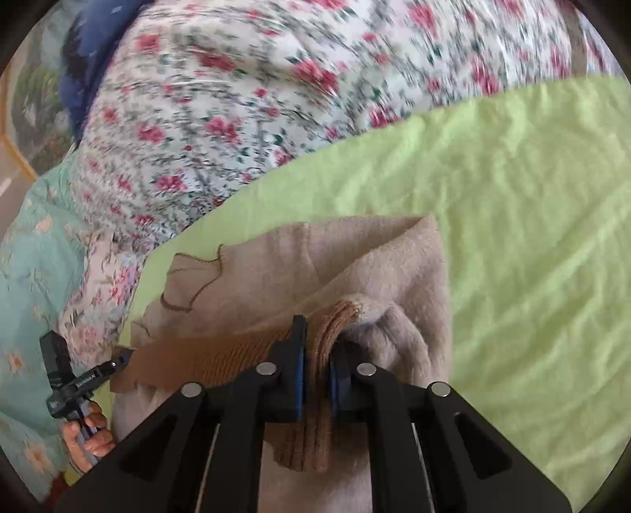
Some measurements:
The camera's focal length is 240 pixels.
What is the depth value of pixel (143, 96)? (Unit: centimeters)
21.2 centimetres.

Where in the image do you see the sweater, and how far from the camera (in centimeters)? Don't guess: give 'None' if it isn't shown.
(316, 261), 18.1 centimetres

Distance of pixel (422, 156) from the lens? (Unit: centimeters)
19.0 centimetres.

